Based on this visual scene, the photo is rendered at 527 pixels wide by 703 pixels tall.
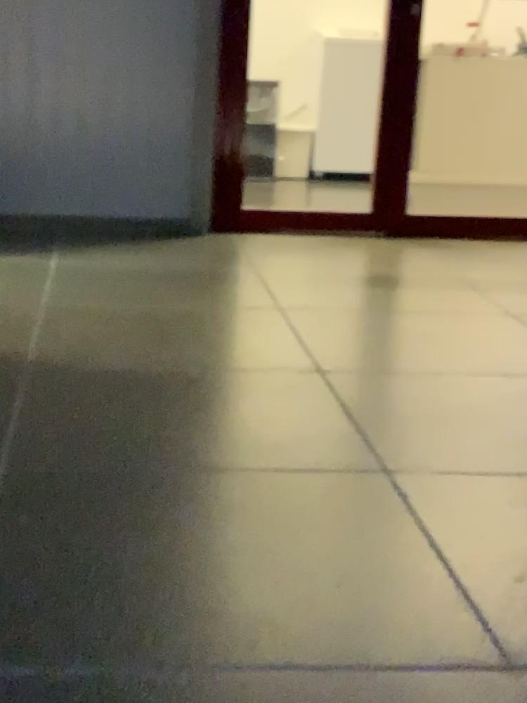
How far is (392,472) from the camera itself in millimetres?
2161

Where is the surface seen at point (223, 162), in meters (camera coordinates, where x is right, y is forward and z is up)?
(-0.17, 4.65, 0.79)

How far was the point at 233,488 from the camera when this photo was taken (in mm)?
2042

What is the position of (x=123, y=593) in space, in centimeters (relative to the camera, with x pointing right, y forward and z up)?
(-20, 163, -35)

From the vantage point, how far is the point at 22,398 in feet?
8.02

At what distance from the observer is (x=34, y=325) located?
3089mm

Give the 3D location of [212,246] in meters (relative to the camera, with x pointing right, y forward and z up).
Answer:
(-0.20, 4.47, 0.42)

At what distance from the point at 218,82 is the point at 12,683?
3.47 m

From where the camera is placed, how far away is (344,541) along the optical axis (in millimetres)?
1854

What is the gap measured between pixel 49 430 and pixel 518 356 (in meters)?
1.35

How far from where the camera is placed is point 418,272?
4137mm

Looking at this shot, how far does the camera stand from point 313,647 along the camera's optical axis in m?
1.53

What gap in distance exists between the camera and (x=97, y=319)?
10.5 ft

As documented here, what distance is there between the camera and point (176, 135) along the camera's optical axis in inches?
181
